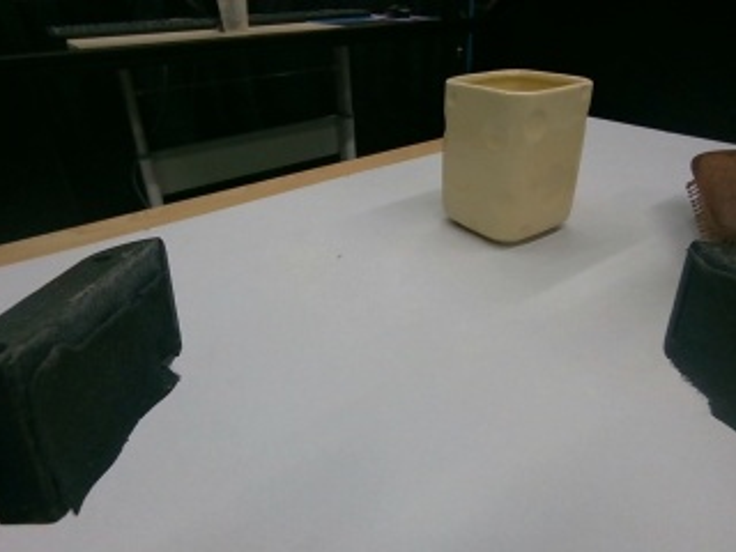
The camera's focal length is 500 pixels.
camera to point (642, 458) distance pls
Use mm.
Its depth is about 202 millimeters.

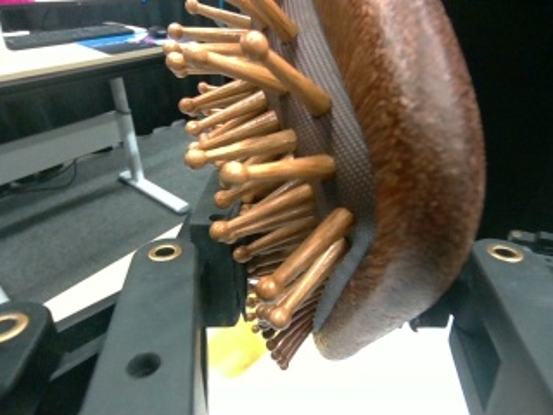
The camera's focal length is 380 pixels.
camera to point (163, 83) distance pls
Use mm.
Its depth is about 2232 millimeters.

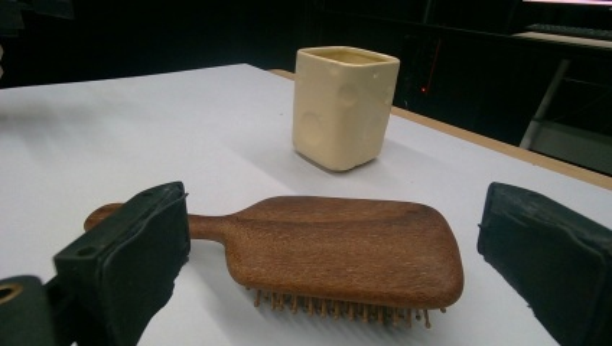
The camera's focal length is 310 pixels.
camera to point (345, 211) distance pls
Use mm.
Its depth is about 192 millimeters.

